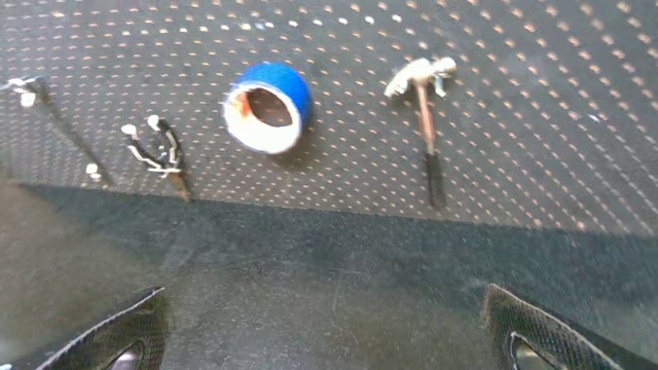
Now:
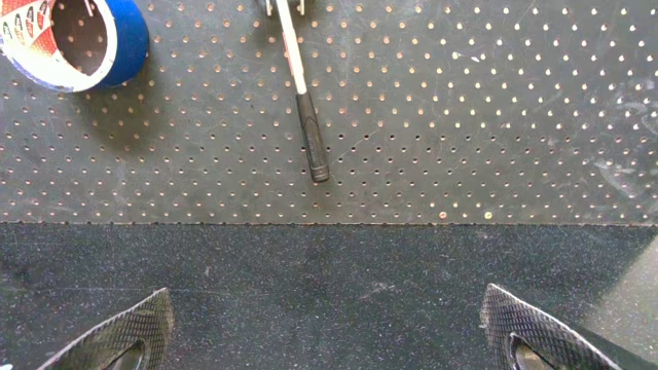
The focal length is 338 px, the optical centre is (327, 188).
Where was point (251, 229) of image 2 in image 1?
[379, 220]
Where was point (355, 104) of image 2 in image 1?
[471, 147]
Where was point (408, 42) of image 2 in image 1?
[527, 105]
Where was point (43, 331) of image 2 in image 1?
[266, 288]
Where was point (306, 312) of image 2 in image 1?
[422, 296]
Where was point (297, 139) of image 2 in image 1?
[420, 168]
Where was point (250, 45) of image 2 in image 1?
[389, 107]
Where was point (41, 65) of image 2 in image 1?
[248, 132]
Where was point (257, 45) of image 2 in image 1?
[395, 107]
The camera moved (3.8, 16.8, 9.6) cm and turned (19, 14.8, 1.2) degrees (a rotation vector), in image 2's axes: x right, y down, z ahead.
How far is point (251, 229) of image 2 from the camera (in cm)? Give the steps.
Match in image 1: (379, 220)
Lens distortion: small
Corrected for the turn = (379, 220) rotated by (-19, -14.8, -1.2) degrees = (293, 341)
Disparity in y = 341 - 229 = 112 px
Pixels from centre = 341 - 188 = 153 px
Depth = (focal length * move down - pixels from centre * move ahead) / disparity = (338 * 16.8 - 153 * 9.6) / 112 = (5678.4 - 1468.8) / 112 = 4209.6 / 112 = 37.6 cm
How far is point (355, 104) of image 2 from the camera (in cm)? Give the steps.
Match in image 1: (471, 147)
Lens distortion: small
Corrected for the turn = (471, 147) rotated by (-19, -14.8, -1.2) degrees = (377, 258)
Disparity in y = 258 - 104 = 154 px
Pixels from centre = 258 - 188 = 70 px
Depth = (focal length * move down - pixels from centre * move ahead) / disparity = (338 * 16.8 - 70 * 9.6) / 154 = (5678.4 - 672) / 154 = 5006.4 / 154 = 32.5 cm
